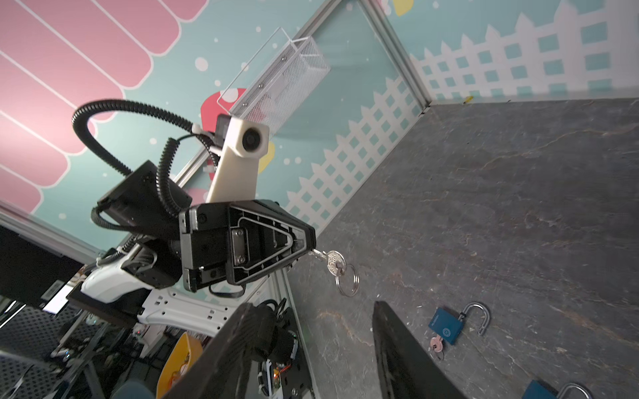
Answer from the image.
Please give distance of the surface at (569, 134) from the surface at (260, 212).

536 millimeters

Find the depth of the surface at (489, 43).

501 millimeters

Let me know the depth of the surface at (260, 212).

179 millimeters

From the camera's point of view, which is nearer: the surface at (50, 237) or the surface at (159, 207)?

The surface at (159, 207)

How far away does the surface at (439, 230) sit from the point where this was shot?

450 millimeters

